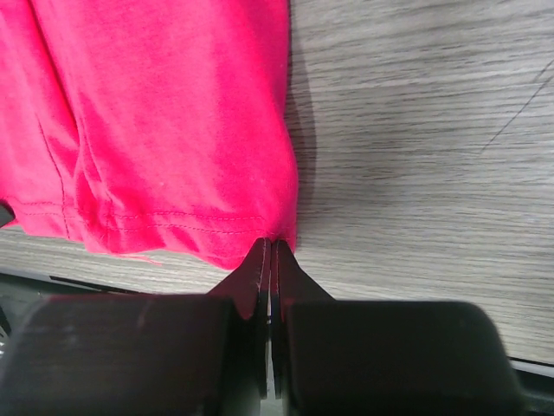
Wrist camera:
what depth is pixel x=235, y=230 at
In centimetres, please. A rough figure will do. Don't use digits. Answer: fifteen centimetres
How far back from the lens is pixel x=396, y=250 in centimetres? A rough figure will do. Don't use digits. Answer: fourteen centimetres
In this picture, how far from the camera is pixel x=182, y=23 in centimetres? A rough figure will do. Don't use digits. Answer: twelve centimetres
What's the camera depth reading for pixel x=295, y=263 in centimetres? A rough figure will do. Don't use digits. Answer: eleven centimetres
